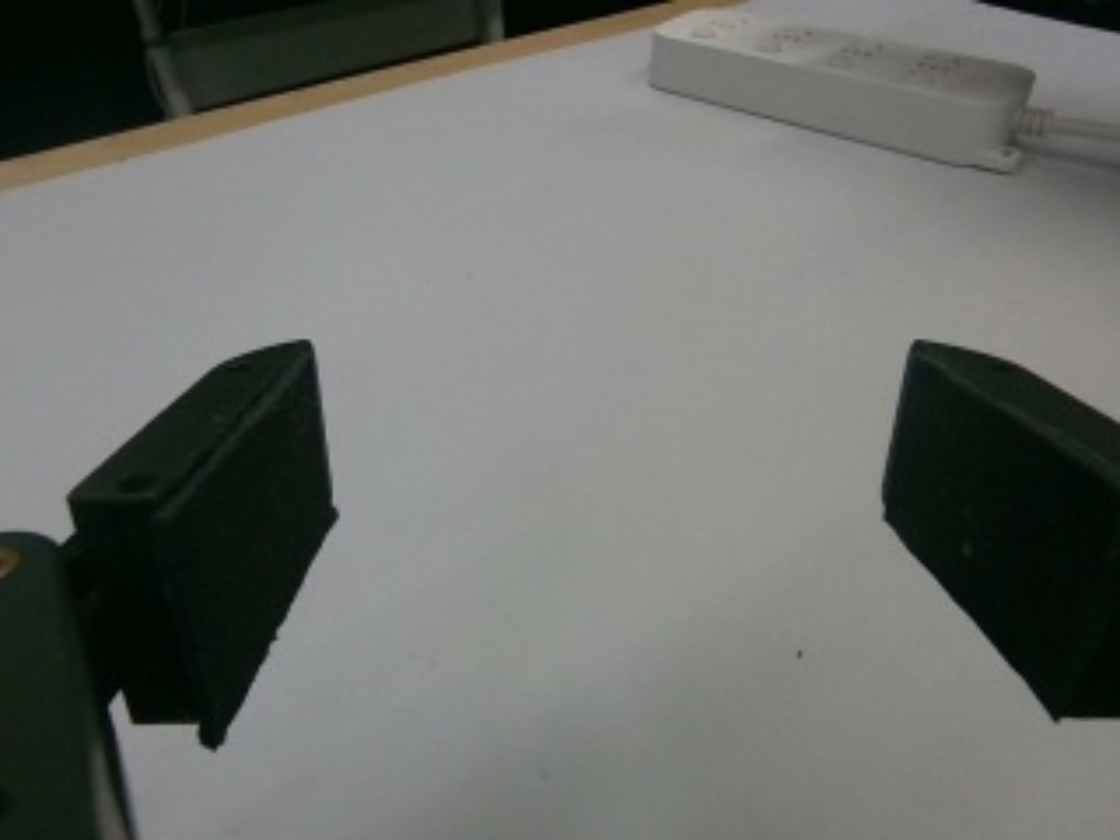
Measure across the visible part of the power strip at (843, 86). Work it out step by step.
True span ≈ 19.8 cm
Edge pixels: (654, 49), (1014, 120)
Span in the image = √((1014 - 654)² + (120 - 49)²) = 367 px
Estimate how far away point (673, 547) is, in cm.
20.7
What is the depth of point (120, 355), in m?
0.281
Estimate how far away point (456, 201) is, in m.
0.366
